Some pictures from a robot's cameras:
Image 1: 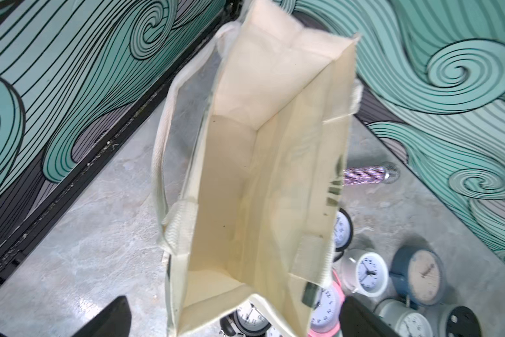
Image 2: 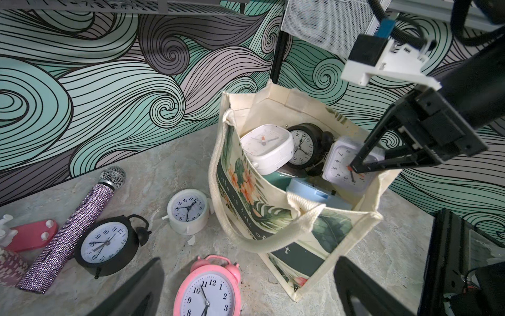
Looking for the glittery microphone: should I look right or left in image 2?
Left.
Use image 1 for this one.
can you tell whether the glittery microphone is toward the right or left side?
Right.
